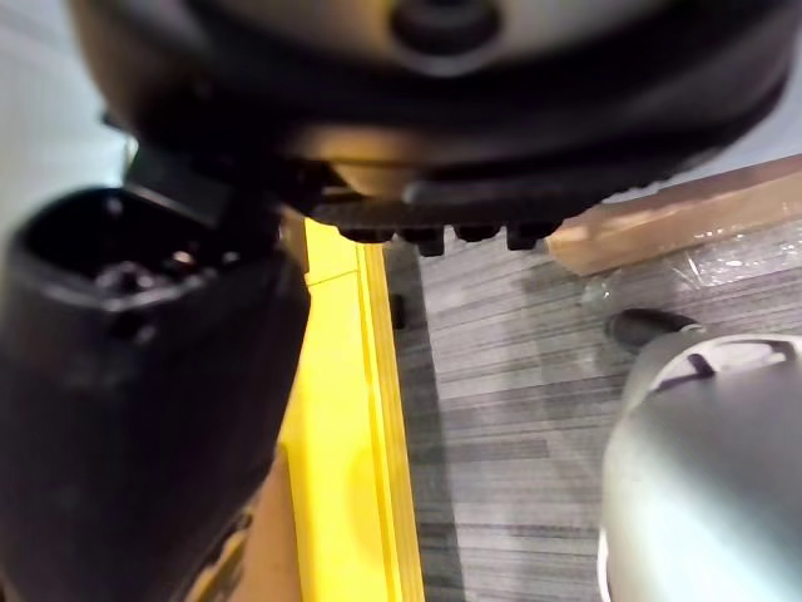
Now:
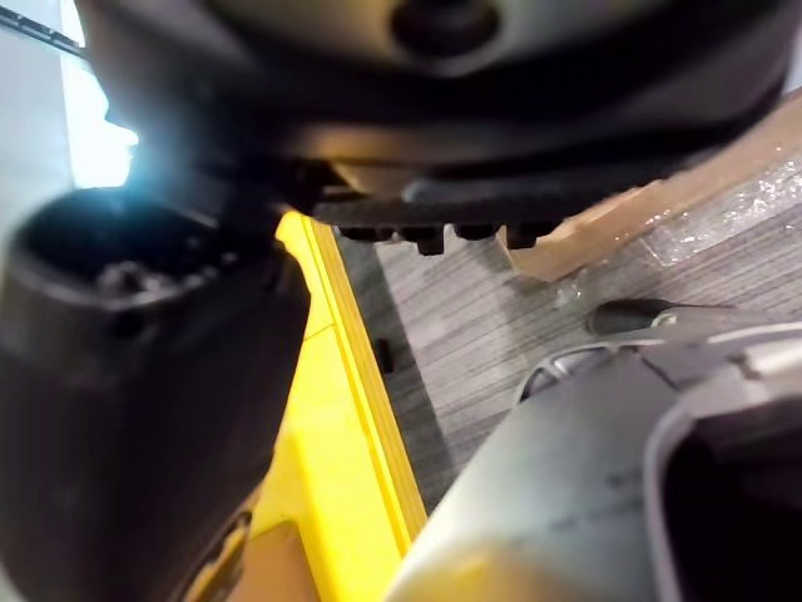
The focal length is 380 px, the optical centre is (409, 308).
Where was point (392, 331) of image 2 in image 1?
[411, 290]
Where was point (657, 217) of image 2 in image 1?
[708, 234]
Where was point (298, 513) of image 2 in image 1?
[289, 439]
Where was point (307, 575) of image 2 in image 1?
[287, 494]
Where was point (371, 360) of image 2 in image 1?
[386, 313]
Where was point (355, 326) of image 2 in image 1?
[377, 277]
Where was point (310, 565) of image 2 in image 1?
[291, 485]
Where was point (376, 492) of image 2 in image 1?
[365, 435]
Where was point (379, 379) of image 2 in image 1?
[390, 332]
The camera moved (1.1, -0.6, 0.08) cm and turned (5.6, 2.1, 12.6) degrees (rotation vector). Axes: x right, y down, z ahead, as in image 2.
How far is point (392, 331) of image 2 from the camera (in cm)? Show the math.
Match in image 1: (411, 290)
Lens distortion: small
With the camera's turn undone = (411, 290) rotated by (-5.6, -2.1, -12.6) degrees = (397, 328)
Disparity in x = 397 - 392 = 5 px, too small to triangulate
Depth ≈ 79.1 cm
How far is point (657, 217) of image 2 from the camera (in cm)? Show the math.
Match in image 1: (708, 234)
Lens distortion: small
With the camera's turn undone = (708, 234) rotated by (-5.6, -2.1, -12.6) degrees = (662, 214)
Disparity in x = 662 - 657 = 5 px, too small to triangulate
Depth ≈ 53.0 cm
